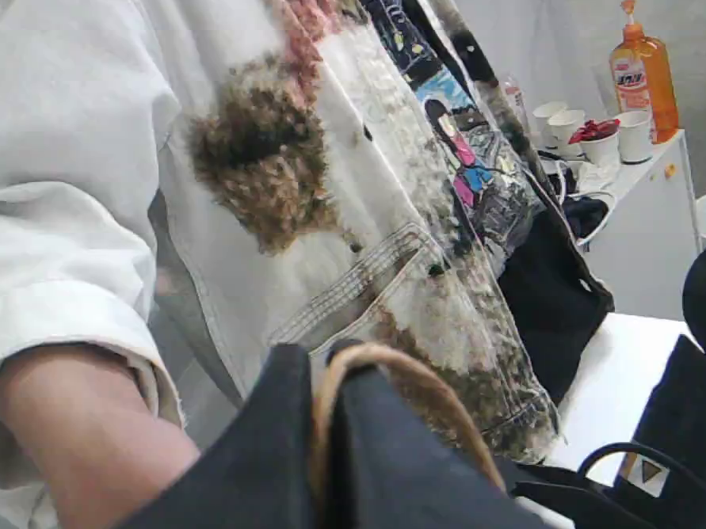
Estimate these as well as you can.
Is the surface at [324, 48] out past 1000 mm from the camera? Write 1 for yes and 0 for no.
0
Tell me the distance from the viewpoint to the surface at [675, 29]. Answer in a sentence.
The camera sees the surface at [675, 29] at a depth of 3816 mm.
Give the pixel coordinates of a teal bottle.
The camera can't see the teal bottle from here.
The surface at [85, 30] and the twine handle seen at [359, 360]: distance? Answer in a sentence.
The distance of the surface at [85, 30] from the twine handle seen at [359, 360] is about 367 mm.
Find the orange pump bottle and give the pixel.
[643, 70]
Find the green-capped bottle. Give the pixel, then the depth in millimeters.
I can't answer that: there isn't a green-capped bottle in the photo.
